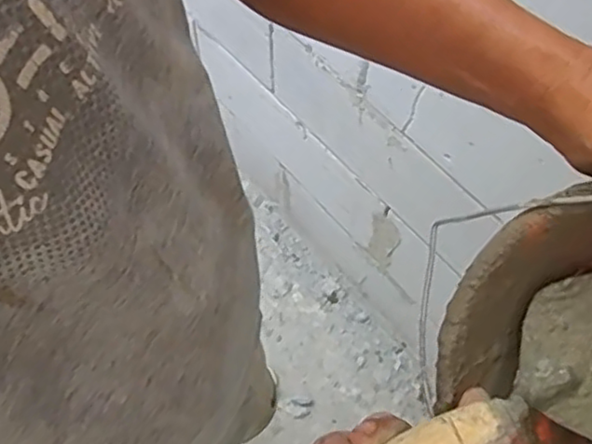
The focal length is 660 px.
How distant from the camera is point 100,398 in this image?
1.021ft

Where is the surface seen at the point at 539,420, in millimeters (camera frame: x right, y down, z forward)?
(155, 126, 418)

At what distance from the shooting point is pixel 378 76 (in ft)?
3.04

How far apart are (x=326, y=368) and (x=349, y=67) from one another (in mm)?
698

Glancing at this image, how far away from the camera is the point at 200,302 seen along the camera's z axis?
0.34 meters

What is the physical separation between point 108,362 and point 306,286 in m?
1.20

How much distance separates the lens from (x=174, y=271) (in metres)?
0.32

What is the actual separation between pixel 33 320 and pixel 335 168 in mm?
980

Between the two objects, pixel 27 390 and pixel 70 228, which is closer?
pixel 70 228

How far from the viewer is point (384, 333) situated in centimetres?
143.7

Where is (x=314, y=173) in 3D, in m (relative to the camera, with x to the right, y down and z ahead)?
(0.038, -0.096, 1.296)

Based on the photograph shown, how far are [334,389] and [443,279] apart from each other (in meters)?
0.43

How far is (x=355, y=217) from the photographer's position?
127.1 centimetres

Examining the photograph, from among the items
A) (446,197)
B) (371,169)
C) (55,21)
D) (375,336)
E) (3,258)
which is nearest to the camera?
(55,21)

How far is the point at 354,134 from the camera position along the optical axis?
1085 mm

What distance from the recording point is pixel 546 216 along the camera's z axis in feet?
1.13

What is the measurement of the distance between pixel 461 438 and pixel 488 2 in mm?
217

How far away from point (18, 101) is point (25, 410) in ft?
0.45

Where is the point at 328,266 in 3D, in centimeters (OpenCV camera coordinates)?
(7.4, 9.8, 148.4)

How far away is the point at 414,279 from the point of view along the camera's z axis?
47.13 inches

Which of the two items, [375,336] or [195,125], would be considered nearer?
[195,125]

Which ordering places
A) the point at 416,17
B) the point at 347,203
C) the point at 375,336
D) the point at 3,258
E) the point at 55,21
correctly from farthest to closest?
the point at 375,336 > the point at 347,203 > the point at 416,17 > the point at 3,258 > the point at 55,21

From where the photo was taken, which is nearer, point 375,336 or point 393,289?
point 393,289
